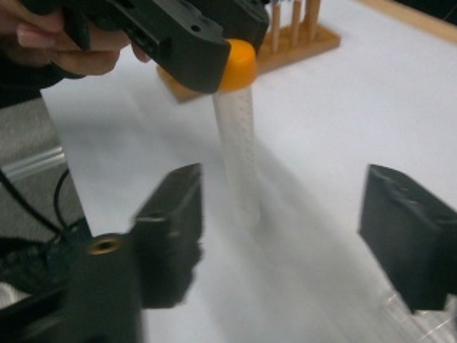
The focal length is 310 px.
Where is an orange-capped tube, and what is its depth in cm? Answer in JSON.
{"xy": [233, 99], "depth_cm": 12.1}
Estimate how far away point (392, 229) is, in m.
0.083
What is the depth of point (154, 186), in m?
0.273
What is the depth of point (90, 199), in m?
0.265
